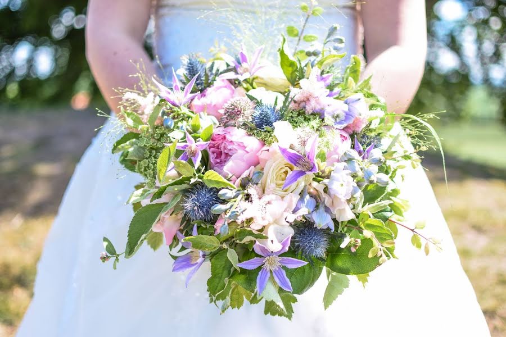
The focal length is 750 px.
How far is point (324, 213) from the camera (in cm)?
88.8
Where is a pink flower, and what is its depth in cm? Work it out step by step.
Pixel: (233, 151)
Endpoints: (207, 147), (257, 155)
Apparent size = √((257 − 207)² + (155 − 147)²) = 51 px
Real size ≈ 6.2 cm
Distance = focal length × real size / apparent size = 750 × 6.2 / 51 = 91.2 cm
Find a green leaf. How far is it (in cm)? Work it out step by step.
Pixel: (141, 226)
Endpoints: (125, 256), (156, 203)
Apparent size = √((156 − 125)² + (256 − 203)²) = 61 px
Real size ≈ 7.7 cm
Distance = focal length × real size / apparent size = 750 × 7.7 / 61 = 94.7 cm
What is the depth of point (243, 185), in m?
0.92
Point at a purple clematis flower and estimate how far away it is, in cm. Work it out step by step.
Pixel: (272, 265)
Endpoints: (237, 265), (307, 263)
Apparent size = √((307 − 237)² + (265 − 263)²) = 70 px
Real size ≈ 8.3 cm
Distance = focal length × real size / apparent size = 750 × 8.3 / 70 = 88.9 cm
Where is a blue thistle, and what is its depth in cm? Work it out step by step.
Pixel: (311, 242)
Endpoints: (292, 237), (328, 246)
Apparent size = √((328 − 292)² + (246 − 237)²) = 37 px
Real size ≈ 4.5 cm
Distance = focal length × real size / apparent size = 750 × 4.5 / 37 = 91.2 cm
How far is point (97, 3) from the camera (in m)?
1.20
